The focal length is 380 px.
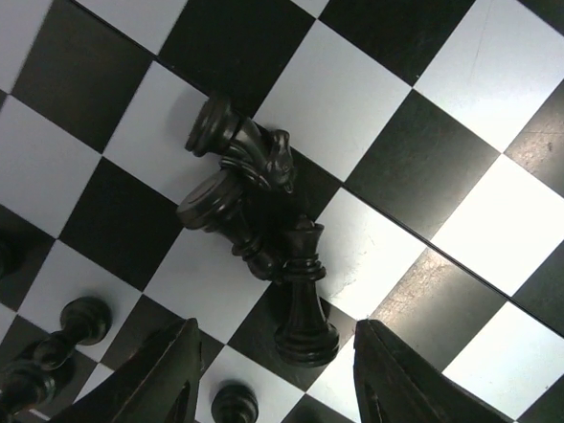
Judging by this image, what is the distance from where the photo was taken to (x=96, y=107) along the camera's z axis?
0.346 feet

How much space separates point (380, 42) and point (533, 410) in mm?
127

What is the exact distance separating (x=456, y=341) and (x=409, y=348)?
0.189 ft

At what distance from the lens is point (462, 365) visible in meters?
0.121

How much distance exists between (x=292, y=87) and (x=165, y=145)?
40 millimetres

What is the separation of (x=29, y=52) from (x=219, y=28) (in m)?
0.055

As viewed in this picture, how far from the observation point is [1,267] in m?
0.114

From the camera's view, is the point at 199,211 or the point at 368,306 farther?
the point at 368,306

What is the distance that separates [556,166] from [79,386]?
166mm

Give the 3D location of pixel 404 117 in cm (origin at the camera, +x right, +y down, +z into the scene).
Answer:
(3.4, -2.6, 10.3)

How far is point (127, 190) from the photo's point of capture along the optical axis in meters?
0.111

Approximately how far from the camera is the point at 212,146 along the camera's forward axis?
94 mm

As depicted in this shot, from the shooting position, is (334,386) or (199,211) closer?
(199,211)

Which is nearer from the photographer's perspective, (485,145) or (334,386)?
(485,145)

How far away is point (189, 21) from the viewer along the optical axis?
0.325 feet

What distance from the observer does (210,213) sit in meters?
0.094

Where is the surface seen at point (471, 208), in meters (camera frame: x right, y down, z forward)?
(0.055, -0.001, 0.109)

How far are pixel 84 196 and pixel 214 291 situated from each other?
4.9 centimetres

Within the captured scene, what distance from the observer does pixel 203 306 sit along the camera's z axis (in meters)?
0.119

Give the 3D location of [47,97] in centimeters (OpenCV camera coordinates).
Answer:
(-6.8, -3.3, 10.5)

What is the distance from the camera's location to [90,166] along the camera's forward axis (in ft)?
0.360
